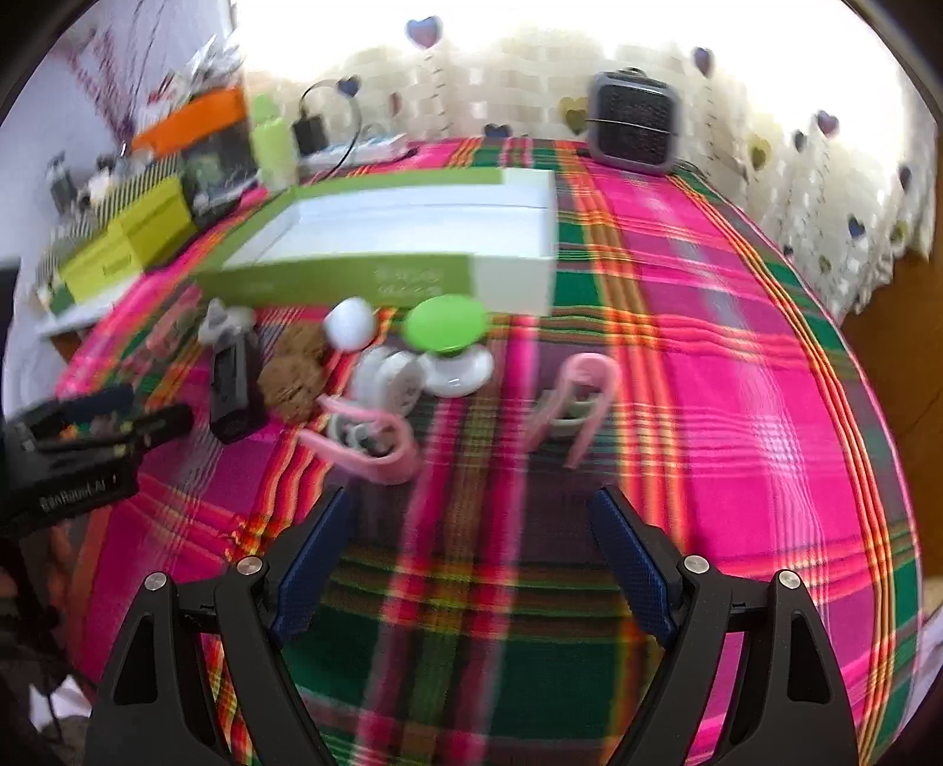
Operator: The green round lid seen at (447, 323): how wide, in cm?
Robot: 3.3 centimeters.
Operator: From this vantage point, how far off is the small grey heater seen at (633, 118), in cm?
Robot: 30.2 centimeters.
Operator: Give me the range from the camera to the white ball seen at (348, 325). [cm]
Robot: 16.2 centimeters.
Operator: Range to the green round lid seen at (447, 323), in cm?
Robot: 14.0 centimeters.
